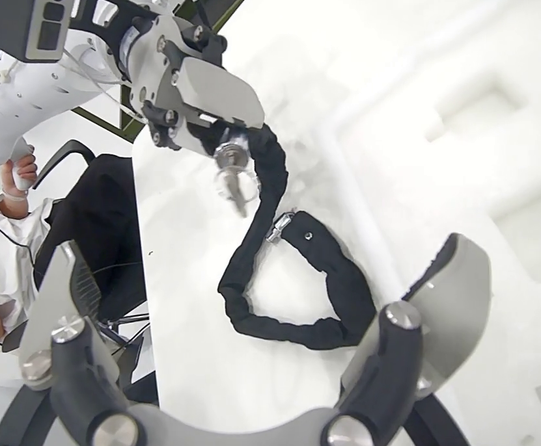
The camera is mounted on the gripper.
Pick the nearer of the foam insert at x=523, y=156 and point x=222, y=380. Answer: The foam insert at x=523, y=156
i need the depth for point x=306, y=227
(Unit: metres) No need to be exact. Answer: 0.30 m
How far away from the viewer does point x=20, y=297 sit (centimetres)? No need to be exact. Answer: 67 cm
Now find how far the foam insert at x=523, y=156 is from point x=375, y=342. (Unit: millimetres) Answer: 185 mm
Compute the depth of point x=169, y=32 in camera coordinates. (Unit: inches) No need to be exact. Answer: 8 in
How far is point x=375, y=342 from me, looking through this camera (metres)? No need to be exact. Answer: 0.08 m
